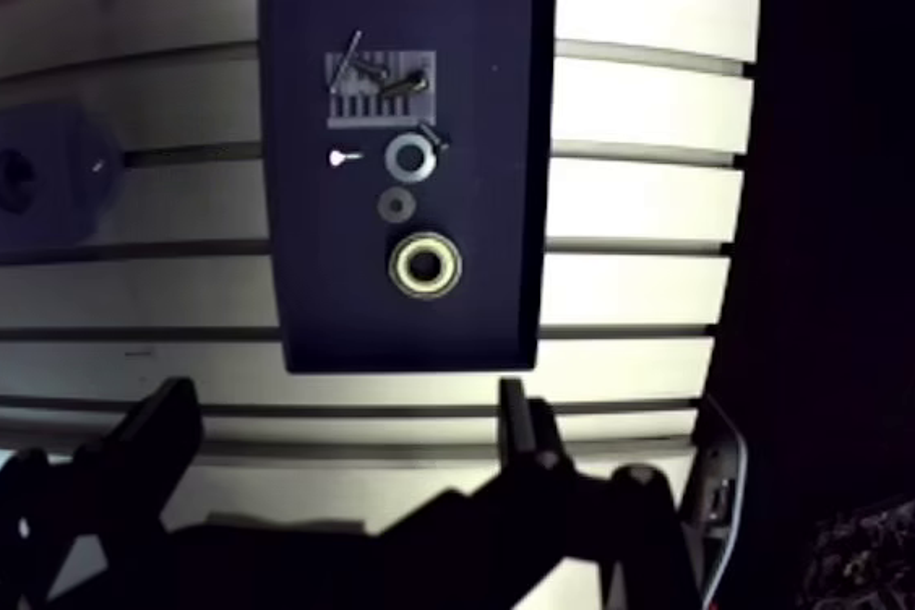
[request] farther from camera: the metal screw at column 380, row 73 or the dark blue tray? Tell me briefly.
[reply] The more distant is the dark blue tray.
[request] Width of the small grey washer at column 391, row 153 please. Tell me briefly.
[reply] The small grey washer at column 391, row 153: about 0.022 metres.
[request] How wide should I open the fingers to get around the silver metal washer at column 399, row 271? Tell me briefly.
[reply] Probably around 0.033 metres.
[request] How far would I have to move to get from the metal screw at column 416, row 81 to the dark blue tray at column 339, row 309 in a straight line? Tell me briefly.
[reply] Best guess: 0.121 metres.
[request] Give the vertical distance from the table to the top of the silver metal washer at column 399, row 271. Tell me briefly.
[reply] It reaches 0.019 metres.
